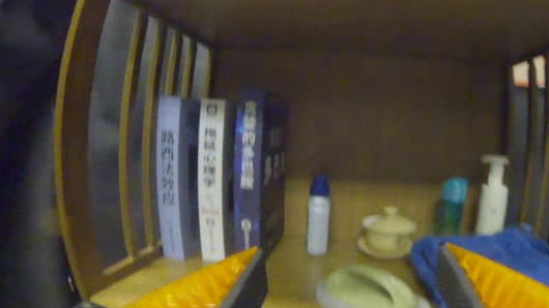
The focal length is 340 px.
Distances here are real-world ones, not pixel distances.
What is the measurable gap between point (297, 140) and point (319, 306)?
329mm

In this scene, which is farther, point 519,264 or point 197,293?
point 519,264

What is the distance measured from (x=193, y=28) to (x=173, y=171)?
24.0 cm

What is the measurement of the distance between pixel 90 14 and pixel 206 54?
1.036 ft

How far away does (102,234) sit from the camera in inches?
27.47

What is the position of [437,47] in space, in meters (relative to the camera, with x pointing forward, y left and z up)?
(0.449, -0.243, 0.188)

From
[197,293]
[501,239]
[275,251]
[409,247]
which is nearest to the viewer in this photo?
[197,293]

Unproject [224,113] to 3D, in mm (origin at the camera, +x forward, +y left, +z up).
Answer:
(439, 67, 59)

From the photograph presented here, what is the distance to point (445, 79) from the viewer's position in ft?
1.71

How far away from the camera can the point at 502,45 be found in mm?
389

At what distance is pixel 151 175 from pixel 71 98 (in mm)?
184

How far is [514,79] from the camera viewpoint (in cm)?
46.9

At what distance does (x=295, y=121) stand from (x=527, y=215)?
1.389 feet

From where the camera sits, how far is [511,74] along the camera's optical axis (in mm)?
470

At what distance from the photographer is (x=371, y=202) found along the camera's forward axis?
0.56 meters

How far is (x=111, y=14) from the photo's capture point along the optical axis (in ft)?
2.17

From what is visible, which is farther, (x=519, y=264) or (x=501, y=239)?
(x=501, y=239)

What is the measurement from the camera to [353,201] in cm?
56.9

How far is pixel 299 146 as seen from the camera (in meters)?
0.58

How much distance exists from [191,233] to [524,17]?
0.54 m

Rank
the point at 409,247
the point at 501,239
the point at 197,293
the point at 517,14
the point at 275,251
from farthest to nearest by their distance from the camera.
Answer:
the point at 275,251 → the point at 409,247 → the point at 501,239 → the point at 517,14 → the point at 197,293

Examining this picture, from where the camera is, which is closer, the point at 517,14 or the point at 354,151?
the point at 517,14

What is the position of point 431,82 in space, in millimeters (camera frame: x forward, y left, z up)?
(528, -268, 142)
